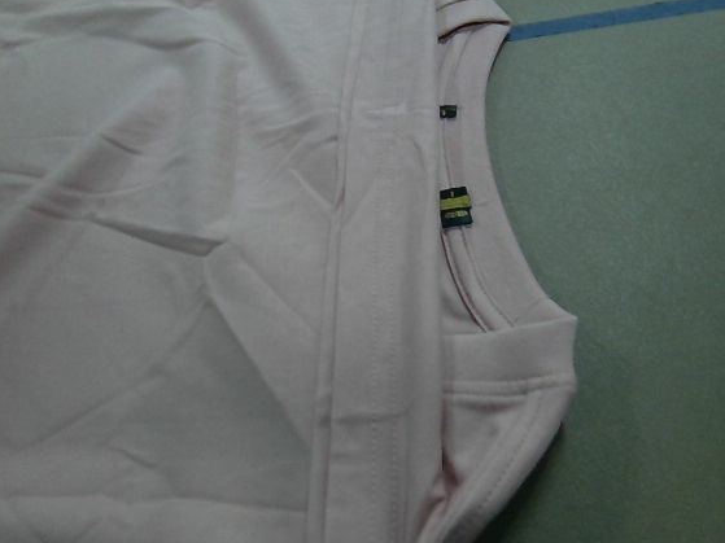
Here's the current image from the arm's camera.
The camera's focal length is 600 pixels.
**Quick one: the surface at (249, 487) or the surface at (262, 156), which is farther out from the camera?**
It would be the surface at (262, 156).

**From this vantage point, how far off is the surface at (248, 279)?**
It's about 22.3 cm away.

**Estimate the distance from the camera to the surface at (215, 115).**
Estimated at 27.2 cm.

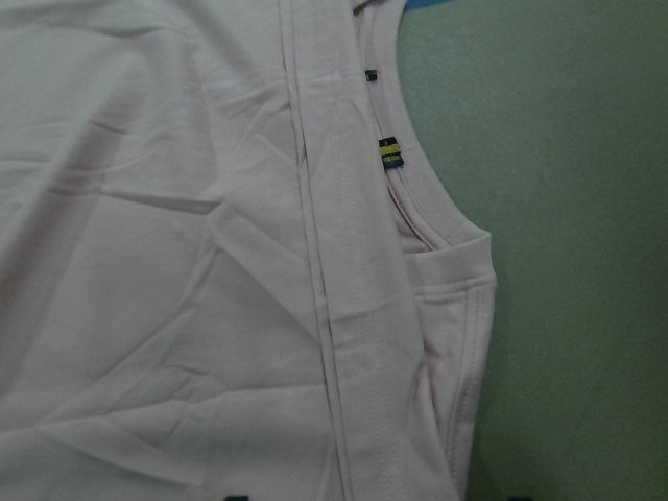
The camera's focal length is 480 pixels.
**Quick one: the surface at (164, 376) or the surface at (17, 100), which is farther out from the camera?**
It would be the surface at (17, 100).

**From this vantage point, how far off is the surface at (275, 176)?**
It's about 24.5 cm away.

**Estimate the distance from the camera to the surface at (389, 96).**
Estimated at 25.6 cm.

